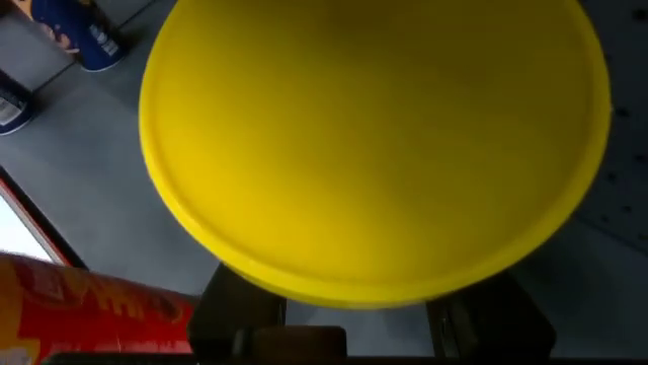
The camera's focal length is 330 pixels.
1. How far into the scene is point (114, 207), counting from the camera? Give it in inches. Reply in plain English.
In this image, the depth of point (114, 207) is roughly 13.0 inches.
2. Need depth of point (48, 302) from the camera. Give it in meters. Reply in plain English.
The estimated depth of point (48, 302) from the camera is 0.128 meters.
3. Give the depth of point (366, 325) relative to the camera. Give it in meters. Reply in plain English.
Seen from the camera, point (366, 325) lies at a depth of 0.253 meters.
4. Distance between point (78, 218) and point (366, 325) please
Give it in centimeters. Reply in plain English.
A string stretched from point (78, 218) to point (366, 325) would measure 29.2 centimeters.
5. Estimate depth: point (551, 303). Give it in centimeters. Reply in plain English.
From the lens, point (551, 303) is about 24.5 centimeters away.
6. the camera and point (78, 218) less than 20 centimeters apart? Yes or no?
No.
